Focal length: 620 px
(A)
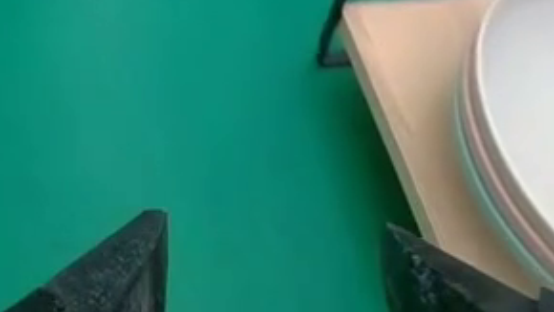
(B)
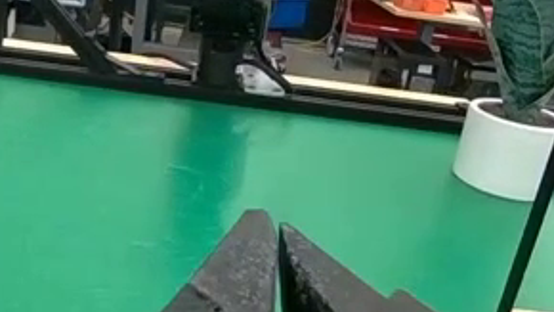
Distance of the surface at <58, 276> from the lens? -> 14.8 inches.
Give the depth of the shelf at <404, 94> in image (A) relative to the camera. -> 12.7 inches.
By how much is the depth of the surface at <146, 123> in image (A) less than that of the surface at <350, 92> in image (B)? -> 19.5 inches.
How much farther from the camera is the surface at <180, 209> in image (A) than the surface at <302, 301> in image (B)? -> 9.1 inches.
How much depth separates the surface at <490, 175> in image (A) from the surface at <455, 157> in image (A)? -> 1.7 inches.
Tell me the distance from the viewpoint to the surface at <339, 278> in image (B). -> 3.1 inches.
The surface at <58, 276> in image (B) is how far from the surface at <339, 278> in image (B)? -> 13.2 inches.
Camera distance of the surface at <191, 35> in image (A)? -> 14.7 inches.
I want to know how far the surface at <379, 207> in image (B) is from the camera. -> 22.0 inches.
